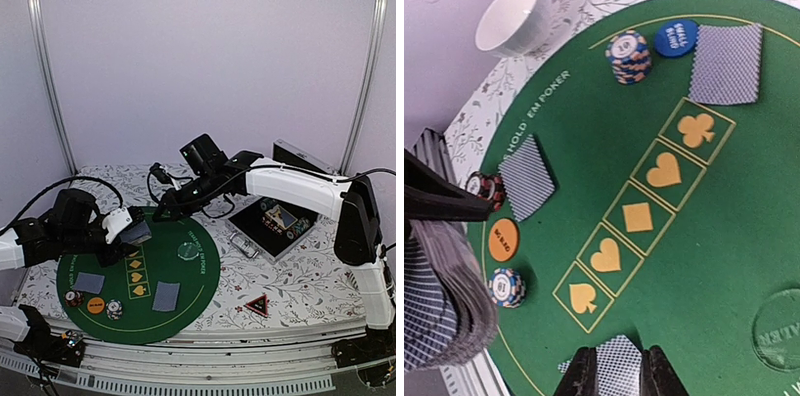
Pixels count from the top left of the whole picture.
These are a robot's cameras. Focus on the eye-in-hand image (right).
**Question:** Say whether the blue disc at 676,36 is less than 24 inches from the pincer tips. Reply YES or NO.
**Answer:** YES

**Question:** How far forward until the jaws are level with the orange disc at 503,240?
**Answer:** about 9.4 inches

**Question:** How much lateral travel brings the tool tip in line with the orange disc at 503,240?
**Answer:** 4.9 inches left

